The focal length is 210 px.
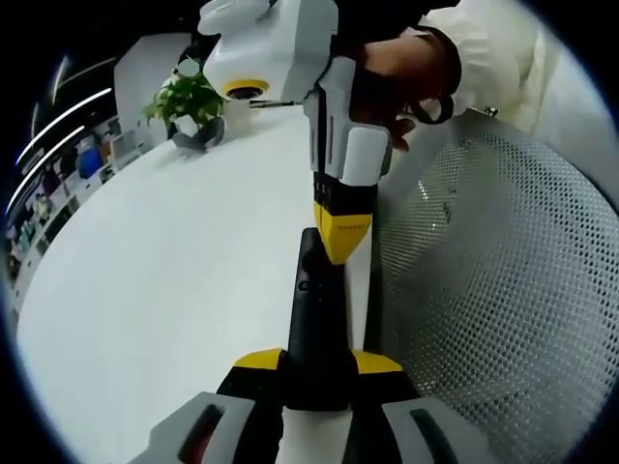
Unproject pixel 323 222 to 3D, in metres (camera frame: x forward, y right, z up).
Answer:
(0.130, 0.002, 0.016)

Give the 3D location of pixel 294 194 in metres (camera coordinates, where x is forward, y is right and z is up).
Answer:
(0.264, -0.033, 0.071)

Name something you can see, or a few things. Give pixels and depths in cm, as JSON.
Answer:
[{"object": "white table", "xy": [165, 290], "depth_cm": 15.5}]

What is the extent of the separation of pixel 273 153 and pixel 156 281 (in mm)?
340

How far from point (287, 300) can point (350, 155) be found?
0.114m

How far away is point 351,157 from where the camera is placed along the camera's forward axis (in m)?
0.086

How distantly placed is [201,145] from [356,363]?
23.50 inches

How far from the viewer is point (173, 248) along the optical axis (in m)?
0.196

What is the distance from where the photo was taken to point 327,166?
103mm

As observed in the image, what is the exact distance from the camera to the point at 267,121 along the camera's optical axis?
0.725 meters

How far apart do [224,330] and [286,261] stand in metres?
0.081

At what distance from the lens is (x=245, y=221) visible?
22.6cm

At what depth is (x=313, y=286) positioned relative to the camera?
135 millimetres

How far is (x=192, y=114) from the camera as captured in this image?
43.8 centimetres

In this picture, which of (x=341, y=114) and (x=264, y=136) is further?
(x=264, y=136)

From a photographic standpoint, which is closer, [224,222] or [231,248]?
[231,248]

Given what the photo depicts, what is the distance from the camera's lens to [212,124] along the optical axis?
472 mm

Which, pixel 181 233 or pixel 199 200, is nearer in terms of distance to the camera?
pixel 181 233
